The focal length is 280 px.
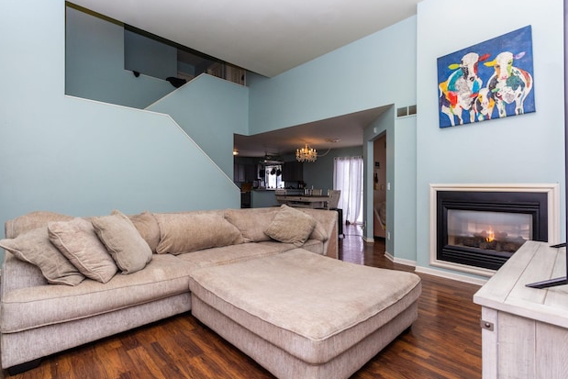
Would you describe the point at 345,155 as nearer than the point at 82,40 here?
No

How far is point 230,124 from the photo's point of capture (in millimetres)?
6469

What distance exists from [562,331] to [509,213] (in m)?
2.66

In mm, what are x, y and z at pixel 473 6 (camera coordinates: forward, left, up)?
(3160, -2104, 2021)

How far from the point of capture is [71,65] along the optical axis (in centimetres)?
553

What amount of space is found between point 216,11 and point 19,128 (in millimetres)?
2894

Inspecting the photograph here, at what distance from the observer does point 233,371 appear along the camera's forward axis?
1.57 metres

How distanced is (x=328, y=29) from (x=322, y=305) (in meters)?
4.10

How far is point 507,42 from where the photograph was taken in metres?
2.87

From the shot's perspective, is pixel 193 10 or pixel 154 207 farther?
pixel 154 207

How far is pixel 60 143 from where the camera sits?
3794 millimetres

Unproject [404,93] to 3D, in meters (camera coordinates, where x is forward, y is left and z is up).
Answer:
(3.97, -1.68, 1.34)

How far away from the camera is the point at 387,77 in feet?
13.6

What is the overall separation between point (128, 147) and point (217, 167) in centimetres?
156

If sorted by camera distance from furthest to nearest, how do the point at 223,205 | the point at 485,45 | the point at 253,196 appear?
1. the point at 253,196
2. the point at 223,205
3. the point at 485,45

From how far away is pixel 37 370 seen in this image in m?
1.58

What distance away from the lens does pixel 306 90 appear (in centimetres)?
544

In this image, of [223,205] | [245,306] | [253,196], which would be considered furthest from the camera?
[253,196]

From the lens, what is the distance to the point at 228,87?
6.40 meters

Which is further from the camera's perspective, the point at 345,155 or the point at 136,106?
the point at 345,155

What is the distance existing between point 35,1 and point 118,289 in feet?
13.4

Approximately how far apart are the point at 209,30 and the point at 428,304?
4.55m

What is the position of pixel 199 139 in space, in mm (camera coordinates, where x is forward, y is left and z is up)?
(5942, 1767, 1054)
